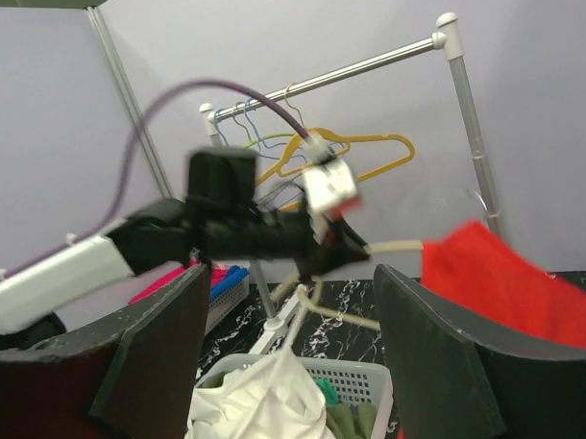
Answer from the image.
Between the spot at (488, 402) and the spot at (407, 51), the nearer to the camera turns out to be the spot at (488, 402).
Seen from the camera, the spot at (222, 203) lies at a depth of 15 inches.
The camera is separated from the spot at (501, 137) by 31 inches.
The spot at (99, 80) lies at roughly 43 inches from the camera.
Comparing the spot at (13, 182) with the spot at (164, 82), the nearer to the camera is the spot at (13, 182).
